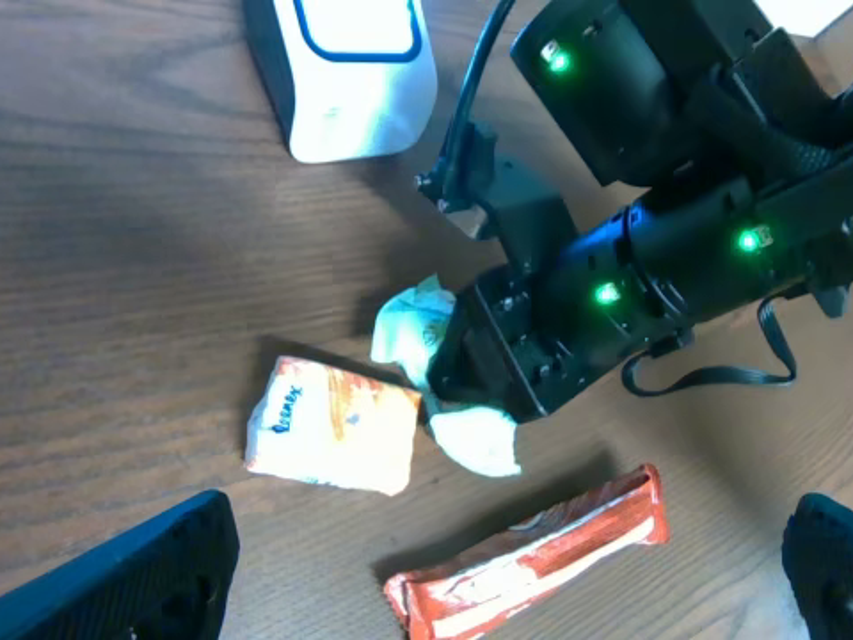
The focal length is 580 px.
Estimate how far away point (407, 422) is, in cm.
29.0
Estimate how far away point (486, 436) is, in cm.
29.5
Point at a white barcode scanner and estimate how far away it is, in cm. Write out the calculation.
Position in the image: (338, 50)
Endpoints: (265, 83), (433, 64)
Apparent size = √((433 - 265)² + (83 - 64)²) = 169 px
Actual size ≈ 9.7 cm
Depth = focal length × actual size / apparent size = 580 × 9.7 / 169 = 33.3 cm
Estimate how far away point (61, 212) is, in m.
0.273
